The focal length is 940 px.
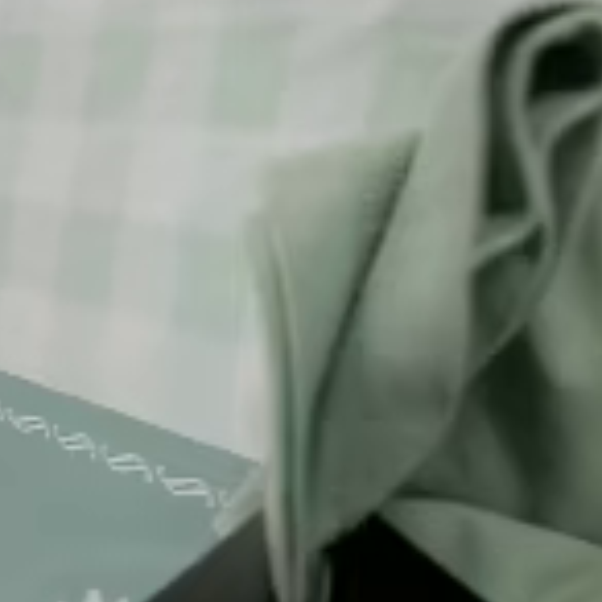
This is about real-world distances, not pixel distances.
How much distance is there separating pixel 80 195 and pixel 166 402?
108mm

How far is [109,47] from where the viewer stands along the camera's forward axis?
41.2 centimetres

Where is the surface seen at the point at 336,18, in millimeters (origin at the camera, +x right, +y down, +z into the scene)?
(12, -97, 329)

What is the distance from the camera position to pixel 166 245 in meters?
0.375

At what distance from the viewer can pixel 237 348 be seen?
34.4 centimetres

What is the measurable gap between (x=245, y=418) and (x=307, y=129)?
0.105m

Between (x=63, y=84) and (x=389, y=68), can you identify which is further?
(x=63, y=84)

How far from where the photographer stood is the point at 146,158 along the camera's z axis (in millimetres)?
388

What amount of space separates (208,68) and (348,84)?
7.3cm

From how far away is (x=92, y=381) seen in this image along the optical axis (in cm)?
39.8

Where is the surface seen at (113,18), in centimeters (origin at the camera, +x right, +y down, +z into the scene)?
(-8.1, -12.1, 41.2)

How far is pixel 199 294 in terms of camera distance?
36.0 centimetres

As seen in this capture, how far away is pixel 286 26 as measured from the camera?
0.345m

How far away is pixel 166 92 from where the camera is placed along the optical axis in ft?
1.261

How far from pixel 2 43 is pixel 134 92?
110 mm

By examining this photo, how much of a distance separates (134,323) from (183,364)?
0.035 metres

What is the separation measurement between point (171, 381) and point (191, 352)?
16 mm

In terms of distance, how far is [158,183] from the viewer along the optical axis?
1.254 feet

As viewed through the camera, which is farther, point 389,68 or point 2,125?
point 2,125

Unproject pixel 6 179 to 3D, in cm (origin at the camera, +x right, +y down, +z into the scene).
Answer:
(-14.1, -5.8, 45.5)
